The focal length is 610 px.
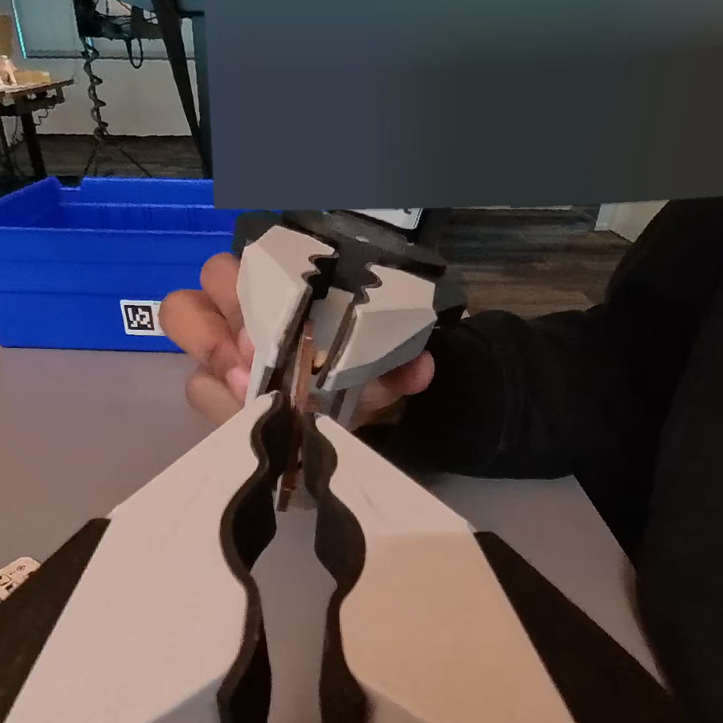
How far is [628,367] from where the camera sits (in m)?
0.368

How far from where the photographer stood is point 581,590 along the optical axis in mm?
289

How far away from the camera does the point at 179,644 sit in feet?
0.224

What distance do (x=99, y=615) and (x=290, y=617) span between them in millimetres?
207

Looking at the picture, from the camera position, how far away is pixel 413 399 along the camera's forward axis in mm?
356

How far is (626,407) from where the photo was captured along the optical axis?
36.3cm

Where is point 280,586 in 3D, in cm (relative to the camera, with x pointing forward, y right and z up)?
(27.8, -3.9, -11.1)

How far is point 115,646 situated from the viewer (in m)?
0.067

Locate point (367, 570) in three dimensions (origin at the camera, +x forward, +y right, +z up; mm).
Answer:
(84, 1, -31)

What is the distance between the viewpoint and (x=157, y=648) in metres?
0.068

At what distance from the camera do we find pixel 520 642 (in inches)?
2.87

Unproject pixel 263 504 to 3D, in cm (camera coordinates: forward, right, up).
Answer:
(9.6, -1.6, -2.4)

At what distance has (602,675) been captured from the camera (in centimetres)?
6.9
